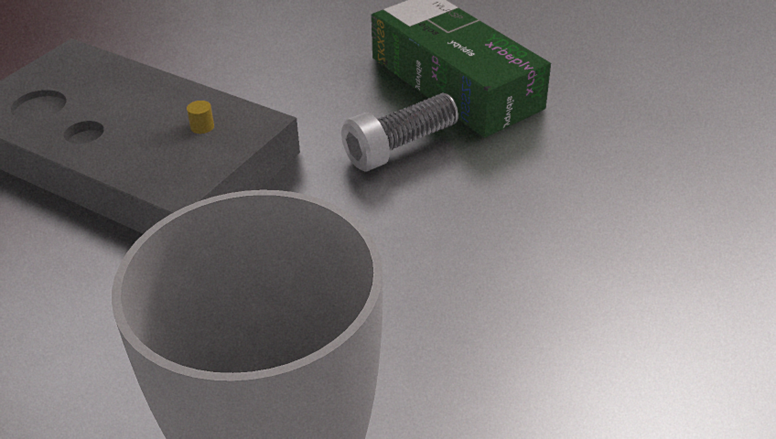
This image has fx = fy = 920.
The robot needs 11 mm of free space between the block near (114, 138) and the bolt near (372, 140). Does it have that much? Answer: yes
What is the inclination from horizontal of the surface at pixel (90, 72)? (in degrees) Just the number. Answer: 0
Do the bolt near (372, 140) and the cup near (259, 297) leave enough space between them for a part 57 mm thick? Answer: yes
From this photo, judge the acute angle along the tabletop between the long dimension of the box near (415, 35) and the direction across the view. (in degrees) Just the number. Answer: 54
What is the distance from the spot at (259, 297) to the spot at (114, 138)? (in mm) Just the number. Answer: 144
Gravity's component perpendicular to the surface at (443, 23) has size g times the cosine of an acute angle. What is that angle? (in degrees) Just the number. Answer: 0
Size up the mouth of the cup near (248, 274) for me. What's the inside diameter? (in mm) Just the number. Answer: 68
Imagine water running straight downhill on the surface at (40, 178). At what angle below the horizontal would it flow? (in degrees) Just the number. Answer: 90
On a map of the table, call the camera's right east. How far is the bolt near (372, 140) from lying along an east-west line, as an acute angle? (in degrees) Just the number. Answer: 33
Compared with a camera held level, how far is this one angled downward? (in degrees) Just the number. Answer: 41
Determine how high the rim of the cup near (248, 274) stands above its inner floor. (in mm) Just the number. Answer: 80
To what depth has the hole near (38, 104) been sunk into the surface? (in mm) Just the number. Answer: 4
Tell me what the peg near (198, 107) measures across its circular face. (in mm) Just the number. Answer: 10
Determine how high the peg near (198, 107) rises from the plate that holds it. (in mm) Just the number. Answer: 11
